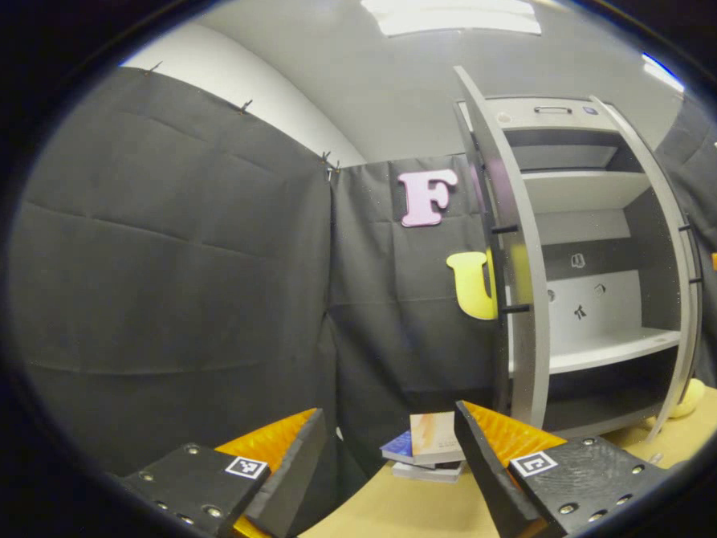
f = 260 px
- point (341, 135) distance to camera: 93.7 inches
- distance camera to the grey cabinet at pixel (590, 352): 15.0 inches
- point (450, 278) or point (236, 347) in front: Point (236, 347)
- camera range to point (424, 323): 38.2 inches
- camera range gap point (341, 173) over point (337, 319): 10.6 inches
